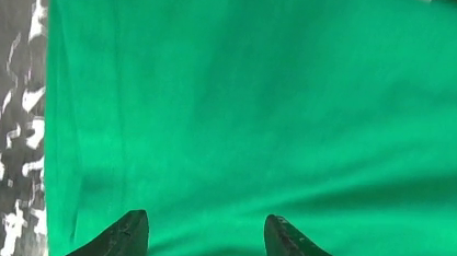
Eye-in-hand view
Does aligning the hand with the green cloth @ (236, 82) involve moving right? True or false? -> True
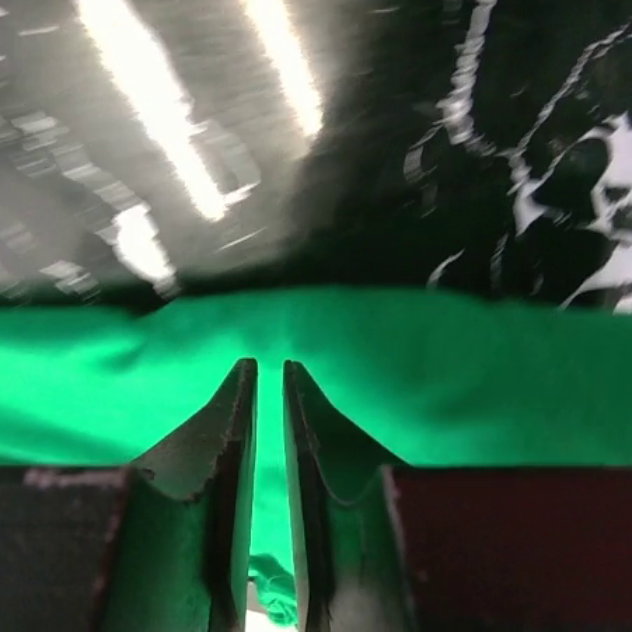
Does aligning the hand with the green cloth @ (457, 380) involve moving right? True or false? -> True
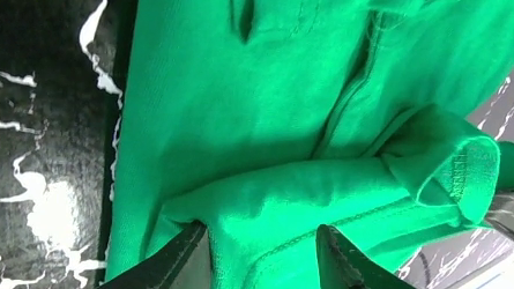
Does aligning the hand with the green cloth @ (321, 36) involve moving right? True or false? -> True
